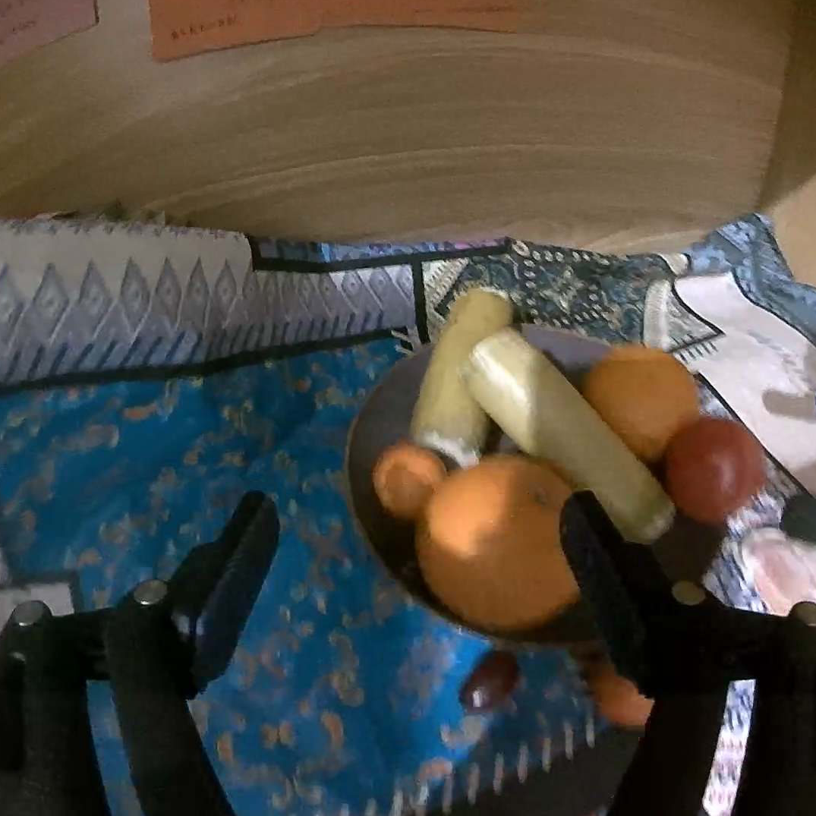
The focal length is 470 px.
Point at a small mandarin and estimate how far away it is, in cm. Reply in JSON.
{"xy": [409, 480], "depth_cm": 18.6}
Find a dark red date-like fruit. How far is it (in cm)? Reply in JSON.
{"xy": [489, 681], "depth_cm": 14.3}
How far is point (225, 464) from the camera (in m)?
0.218
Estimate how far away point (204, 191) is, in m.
0.233
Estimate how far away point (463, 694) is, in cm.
14.3
